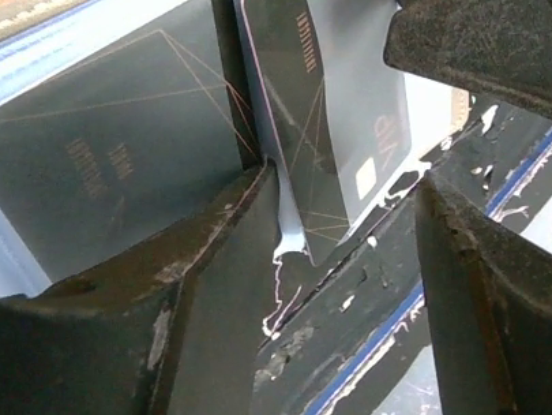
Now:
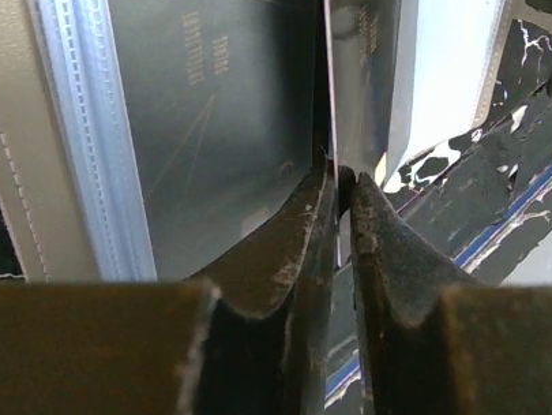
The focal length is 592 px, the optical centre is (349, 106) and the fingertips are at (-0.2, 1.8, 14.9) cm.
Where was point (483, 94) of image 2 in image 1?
[456, 103]
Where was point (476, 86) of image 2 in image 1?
[442, 97]
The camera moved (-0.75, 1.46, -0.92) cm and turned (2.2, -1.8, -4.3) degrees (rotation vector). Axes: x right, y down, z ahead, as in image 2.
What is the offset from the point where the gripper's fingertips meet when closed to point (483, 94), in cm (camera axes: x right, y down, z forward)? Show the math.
In image 1: (456, 103)
Lens distortion: small
Corrected for the turn = (456, 103) rotated by (-2.2, 1.8, 4.3) degrees = (474, 135)
Shift in y = 135 − 94 = 41 px
Pixels from centre = 135 − 106 = 29 px
Depth = (focal length × move down − pixels from centre × move ahead) ÷ shift = (592 × 1.46 − 29 × (-0.92)) ÷ 41 = (864.32 − (-26.68)) ÷ 41 = 891 ÷ 41 = 21.7 cm
Right of the camera = (x − centre x) × depth ÷ focal length = (483 − 349) × 21.7 ÷ 592 = 4.9 cm
Down from the camera = (y − centre y) × depth ÷ focal length = (94 − 106) × 21.7 ÷ 592 = -0.4 cm
From the fingertips = (right, down, depth) − fingertips = (4.9, -0.4, 21.7) − (-0.2, 1.8, 14.9) = (5.1, -2.2, 6.8) cm
Would closing now pinch that exact spot? no
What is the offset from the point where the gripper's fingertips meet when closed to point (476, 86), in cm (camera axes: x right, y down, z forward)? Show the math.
In image 1: (442, 97)
Lens distortion: small
Corrected for the turn = (442, 97) rotated by (-2.2, 1.8, 4.3) degrees = (461, 127)
Shift in y = 127 − 86 = 41 px
Pixels from centre = 127 − 106 = 21 px
Depth = (focal length × move down − pixels from centre × move ahead) ÷ shift = (592 × 1.46 − 21 × (-0.92)) ÷ 41 = (864.32 − (-19.32)) ÷ 41 = 883.64 ÷ 41 = 21.6 cm
Right of the camera = (x − centre x) × depth ÷ focal length = (476 − 349) × 21.6 ÷ 592 = 4.6 cm
Down from the camera = (y − centre y) × depth ÷ focal length = (86 − 106) × 21.6 ÷ 592 = -0.7 cm
From the fingertips = (right, down, depth) − fingertips = (4.6, -0.7, 21.6) − (-0.2, 1.8, 14.9) = (4.8, -2.5, 6.7) cm
Would closing now pinch that exact spot? no
